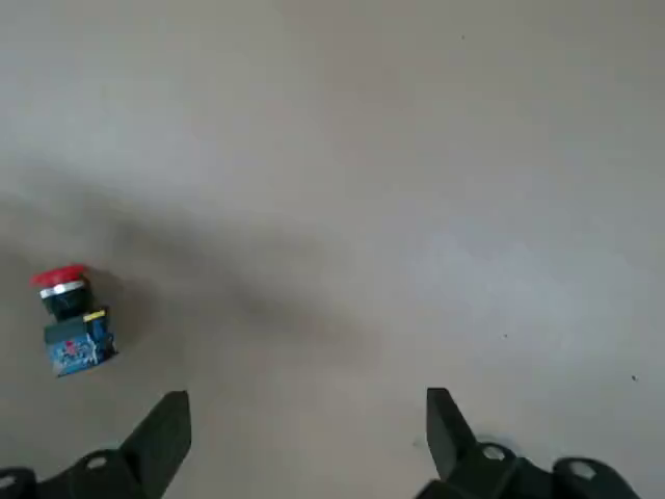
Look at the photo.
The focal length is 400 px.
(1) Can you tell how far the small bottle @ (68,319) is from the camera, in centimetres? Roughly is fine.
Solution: Roughly 30 centimetres.
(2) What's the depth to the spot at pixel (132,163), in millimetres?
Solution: I'd say 321 millimetres.
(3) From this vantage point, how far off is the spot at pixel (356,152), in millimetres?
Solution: Close to 315 millimetres.
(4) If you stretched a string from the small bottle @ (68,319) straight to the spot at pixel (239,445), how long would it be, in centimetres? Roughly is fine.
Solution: Straight line: 16 centimetres.
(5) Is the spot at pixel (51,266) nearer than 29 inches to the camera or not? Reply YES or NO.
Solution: YES.
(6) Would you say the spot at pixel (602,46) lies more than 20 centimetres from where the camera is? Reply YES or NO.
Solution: YES.
